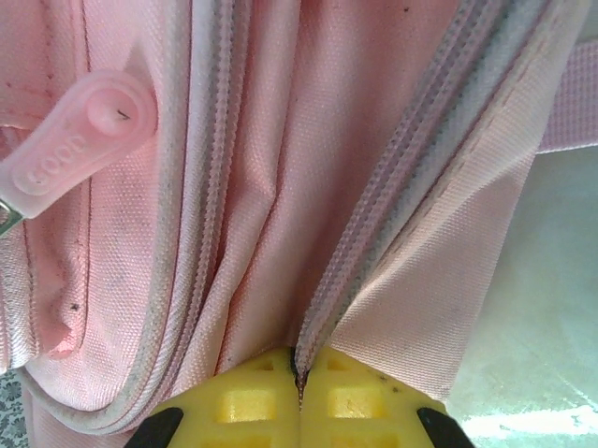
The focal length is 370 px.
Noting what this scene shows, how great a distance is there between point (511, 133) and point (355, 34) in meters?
0.041

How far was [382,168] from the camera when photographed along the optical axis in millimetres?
78

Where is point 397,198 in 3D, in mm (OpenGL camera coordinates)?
(21, 5, -77)

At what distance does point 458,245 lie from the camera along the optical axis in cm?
9.7

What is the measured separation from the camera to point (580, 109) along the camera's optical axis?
94mm

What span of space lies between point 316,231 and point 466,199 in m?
0.039

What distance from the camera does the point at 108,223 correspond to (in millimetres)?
91

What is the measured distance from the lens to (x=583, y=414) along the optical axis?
0.347ft

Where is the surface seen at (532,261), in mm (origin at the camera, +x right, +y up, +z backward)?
(71, -11, -110)

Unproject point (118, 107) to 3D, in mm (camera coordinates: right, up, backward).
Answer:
(-38, 25, -77)

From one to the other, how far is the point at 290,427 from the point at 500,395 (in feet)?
0.309

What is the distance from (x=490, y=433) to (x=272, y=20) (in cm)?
14.3

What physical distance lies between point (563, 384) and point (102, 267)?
0.444ft

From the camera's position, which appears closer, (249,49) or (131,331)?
(249,49)

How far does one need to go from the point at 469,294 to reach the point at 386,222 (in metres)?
0.043

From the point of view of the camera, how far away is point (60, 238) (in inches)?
3.76

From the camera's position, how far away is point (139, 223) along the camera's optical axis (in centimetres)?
8.8

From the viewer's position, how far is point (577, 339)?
0.104 metres

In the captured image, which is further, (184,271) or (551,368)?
(551,368)

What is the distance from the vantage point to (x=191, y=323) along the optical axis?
0.086m
